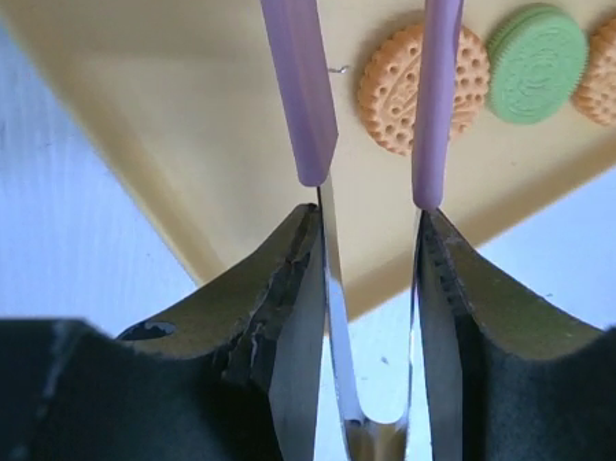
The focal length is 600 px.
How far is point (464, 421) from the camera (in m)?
0.064
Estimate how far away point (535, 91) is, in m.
0.227
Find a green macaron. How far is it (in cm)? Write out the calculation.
Position in the image: (538, 48)
Endpoints: (490, 107), (574, 22)
Apparent size = √((574 - 490)² + (107 - 22)²) = 120 px
Physical size ≈ 4.3 cm
Distance = focal length · physical size / apparent size = 600 · 4.3 / 120 = 21.5 cm
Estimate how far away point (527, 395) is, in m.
0.046
